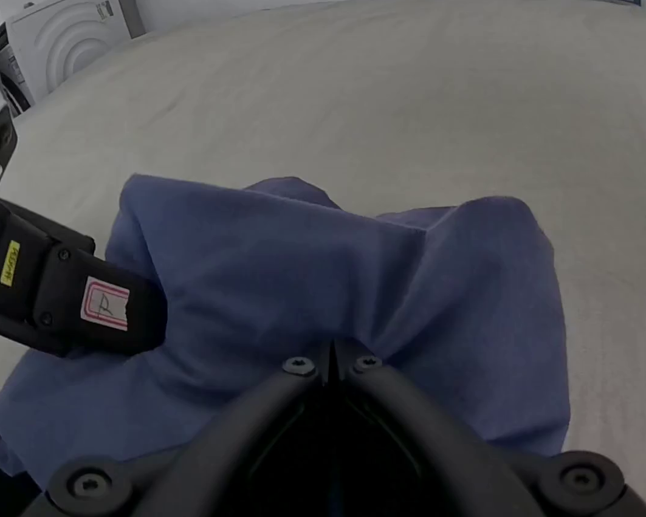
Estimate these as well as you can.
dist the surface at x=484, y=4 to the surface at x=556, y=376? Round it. Just about 29in.
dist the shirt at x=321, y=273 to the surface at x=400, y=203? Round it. Just about 4in.
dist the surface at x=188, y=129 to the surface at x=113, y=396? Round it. Just about 11in.
